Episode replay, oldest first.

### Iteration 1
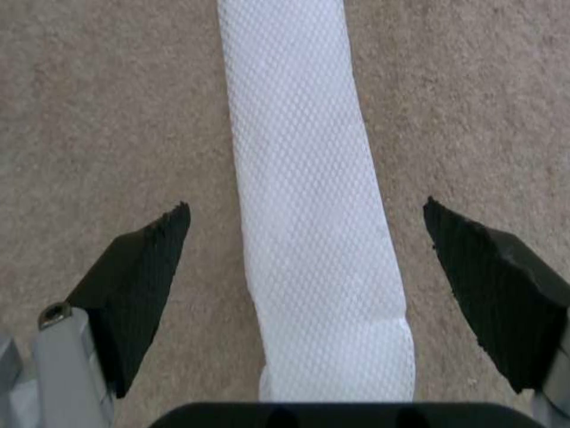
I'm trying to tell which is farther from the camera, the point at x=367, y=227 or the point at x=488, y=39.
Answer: the point at x=488, y=39

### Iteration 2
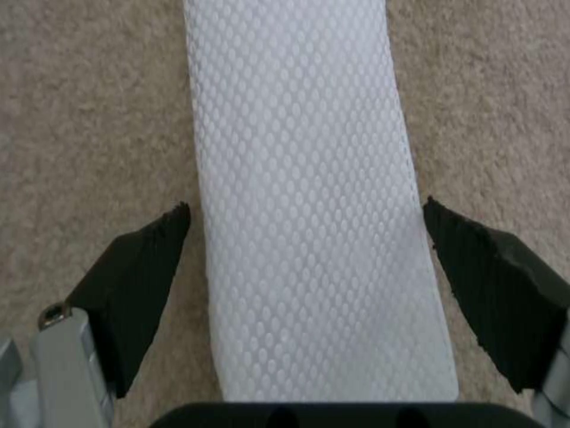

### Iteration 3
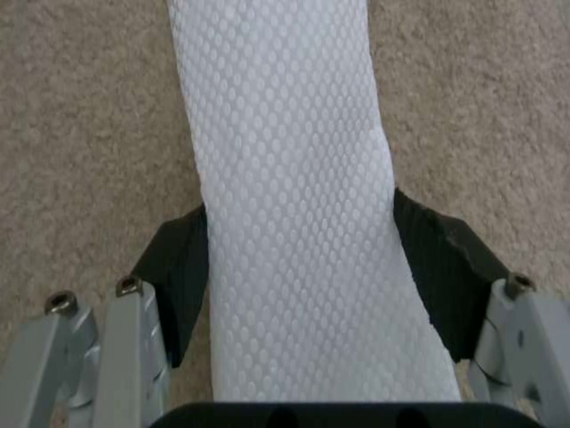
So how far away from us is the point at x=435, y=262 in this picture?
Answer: 11 cm
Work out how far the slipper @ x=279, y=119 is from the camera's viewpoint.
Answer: 12 cm

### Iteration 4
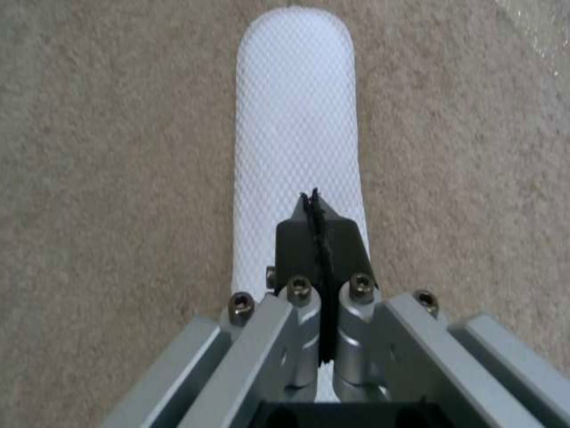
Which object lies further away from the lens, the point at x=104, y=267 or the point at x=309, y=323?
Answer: the point at x=104, y=267
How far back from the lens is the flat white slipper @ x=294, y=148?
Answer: 21 cm
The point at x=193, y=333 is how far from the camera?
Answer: 8 cm
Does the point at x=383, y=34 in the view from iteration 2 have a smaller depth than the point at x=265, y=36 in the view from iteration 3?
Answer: no
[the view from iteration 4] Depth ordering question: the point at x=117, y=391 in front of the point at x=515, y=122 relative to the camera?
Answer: yes
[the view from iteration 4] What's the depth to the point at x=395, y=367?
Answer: 8 cm
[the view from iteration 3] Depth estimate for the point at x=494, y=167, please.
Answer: 16 cm
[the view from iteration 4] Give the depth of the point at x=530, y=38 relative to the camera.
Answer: 27 cm
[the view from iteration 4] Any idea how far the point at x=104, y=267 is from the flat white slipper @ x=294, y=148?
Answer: 14 cm
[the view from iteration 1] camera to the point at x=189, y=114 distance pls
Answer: 21 cm
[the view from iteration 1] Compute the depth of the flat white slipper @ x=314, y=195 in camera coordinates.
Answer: 20 cm
